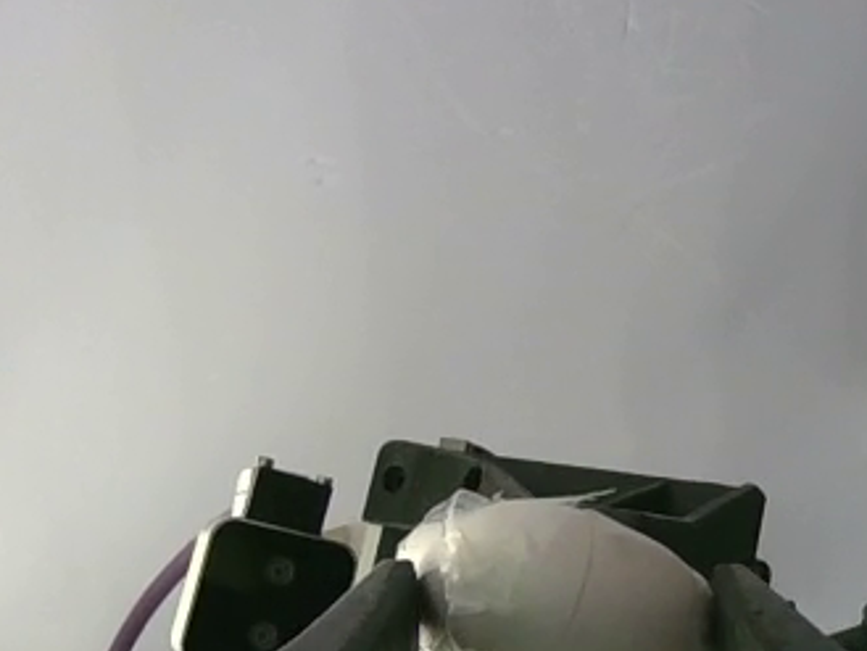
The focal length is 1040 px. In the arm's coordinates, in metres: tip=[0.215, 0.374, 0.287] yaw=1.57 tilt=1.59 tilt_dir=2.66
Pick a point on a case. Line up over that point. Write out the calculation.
Case: at (567, 596)
Where the gripper would land: right of the picture
Offset right in the picture ≈ 0.002 m
Offset up in the picture ≈ -0.009 m
Picture right, in the arm's axes = (cos(yaw), sin(yaw)) = (cos(1.57), sin(1.57)) = (0.001, 1.000)
Picture up, in the arm's axes = (-sin(yaw), cos(yaw)) = (-1.000, 0.001)
Move = offset right · picture right + offset up · picture up = 0.002 · (0.001, 1.000) + (-0.009) · (-1.000, 0.001) = (0.009, 0.002) m
Goal = tip + move = (0.215, 0.374) + (0.009, 0.002) = (0.224, 0.376) m
Length of the move = √(0.009² + 0.002²) = 0.009 m
Already lined up (within 0.02 m)? 0.009 < 0.02, so yes
